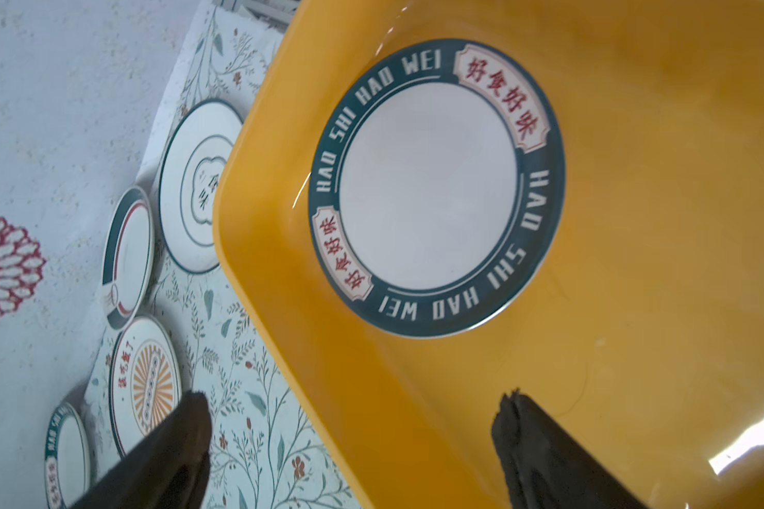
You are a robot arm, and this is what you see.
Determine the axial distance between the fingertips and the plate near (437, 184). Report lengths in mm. Around 145 millimetres to go.
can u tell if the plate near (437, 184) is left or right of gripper right
